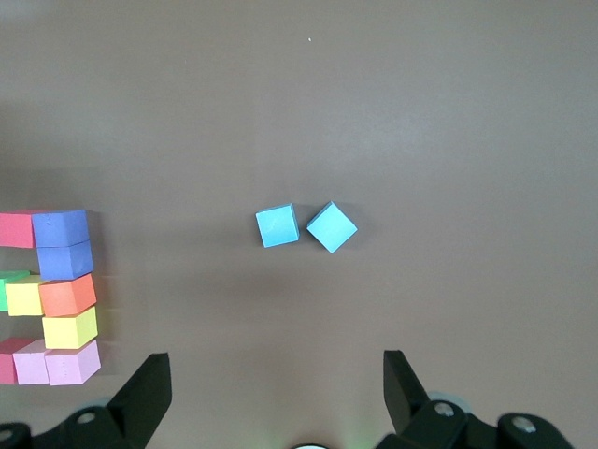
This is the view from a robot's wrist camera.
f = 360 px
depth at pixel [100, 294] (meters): 0.71
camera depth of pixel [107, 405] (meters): 0.12
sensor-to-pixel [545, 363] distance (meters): 0.67
